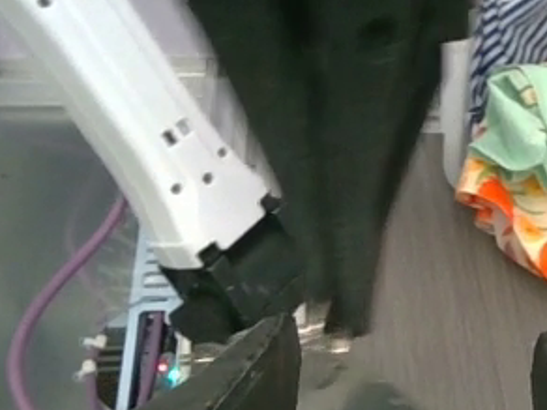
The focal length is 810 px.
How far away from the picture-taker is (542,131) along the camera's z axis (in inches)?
22.26

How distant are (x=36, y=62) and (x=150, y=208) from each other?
9.1 cm

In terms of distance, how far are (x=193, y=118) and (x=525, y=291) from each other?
30.5cm

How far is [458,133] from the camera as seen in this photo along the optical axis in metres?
0.64

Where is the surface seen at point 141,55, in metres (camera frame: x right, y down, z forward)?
(-0.064, -0.075, 0.433)

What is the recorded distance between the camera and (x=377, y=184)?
0.18 metres

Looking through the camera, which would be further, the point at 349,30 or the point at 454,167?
the point at 454,167

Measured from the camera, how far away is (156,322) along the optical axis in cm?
60.9

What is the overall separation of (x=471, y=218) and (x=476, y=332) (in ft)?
0.36

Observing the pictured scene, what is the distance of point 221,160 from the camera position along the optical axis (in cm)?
45.6

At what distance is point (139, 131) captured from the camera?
1.421 ft

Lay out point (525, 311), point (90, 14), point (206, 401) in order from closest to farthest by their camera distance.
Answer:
point (206, 401)
point (90, 14)
point (525, 311)

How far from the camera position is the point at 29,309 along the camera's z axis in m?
0.62

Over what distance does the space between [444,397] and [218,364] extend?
0.47 meters

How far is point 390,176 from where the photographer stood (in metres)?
0.21

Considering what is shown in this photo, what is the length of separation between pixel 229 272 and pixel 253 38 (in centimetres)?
30.0

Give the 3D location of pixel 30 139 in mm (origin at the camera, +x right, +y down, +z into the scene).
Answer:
(-198, -54, 732)

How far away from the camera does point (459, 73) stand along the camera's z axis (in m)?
0.63

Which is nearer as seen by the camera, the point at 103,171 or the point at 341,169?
the point at 341,169

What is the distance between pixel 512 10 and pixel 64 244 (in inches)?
15.58

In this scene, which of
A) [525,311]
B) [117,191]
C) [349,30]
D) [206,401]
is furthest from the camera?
[117,191]

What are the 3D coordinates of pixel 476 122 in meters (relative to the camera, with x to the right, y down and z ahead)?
(0.171, -0.070, 0.667)

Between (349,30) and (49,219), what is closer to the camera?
(349,30)
